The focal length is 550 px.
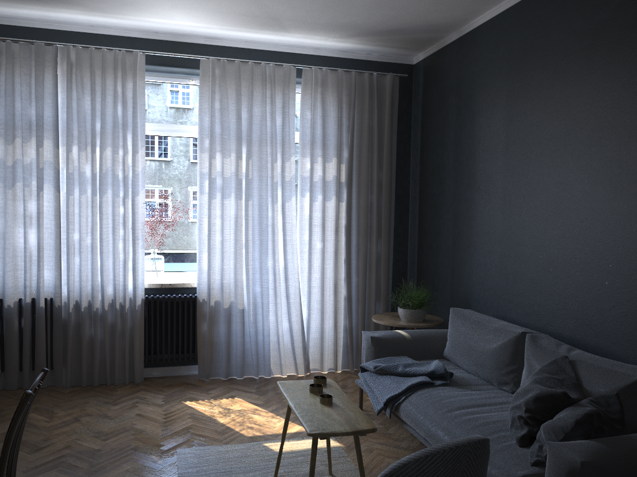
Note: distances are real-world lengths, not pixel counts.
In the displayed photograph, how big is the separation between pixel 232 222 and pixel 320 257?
869mm

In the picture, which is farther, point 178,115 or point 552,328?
point 178,115

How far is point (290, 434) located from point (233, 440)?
380mm

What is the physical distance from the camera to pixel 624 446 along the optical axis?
212cm

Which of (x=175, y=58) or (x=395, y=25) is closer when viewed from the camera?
(x=395, y=25)

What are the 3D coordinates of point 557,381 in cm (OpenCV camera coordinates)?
(115, 65, 265)

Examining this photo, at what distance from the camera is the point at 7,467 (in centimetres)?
207

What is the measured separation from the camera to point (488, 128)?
4.14 m

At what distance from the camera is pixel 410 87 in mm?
5389

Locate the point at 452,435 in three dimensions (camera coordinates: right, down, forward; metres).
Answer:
(0.68, 0.96, 2.80)

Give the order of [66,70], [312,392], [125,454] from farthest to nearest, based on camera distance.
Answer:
[66,70]
[125,454]
[312,392]

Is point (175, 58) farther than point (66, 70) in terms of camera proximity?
Yes

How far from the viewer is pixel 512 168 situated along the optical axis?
3845mm

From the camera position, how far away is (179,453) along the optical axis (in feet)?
11.0

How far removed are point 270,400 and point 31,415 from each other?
1714mm

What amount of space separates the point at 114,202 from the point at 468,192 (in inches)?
113

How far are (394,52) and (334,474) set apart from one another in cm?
379

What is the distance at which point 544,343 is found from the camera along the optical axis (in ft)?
10.2

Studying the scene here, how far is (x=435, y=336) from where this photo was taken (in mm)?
4121

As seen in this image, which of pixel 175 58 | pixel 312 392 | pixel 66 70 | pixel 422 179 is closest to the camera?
pixel 312 392

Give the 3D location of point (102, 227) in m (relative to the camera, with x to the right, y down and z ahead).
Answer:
(-1.77, -0.16, 4.51)

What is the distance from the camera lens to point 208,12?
4.24m

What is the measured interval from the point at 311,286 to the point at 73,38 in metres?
2.90
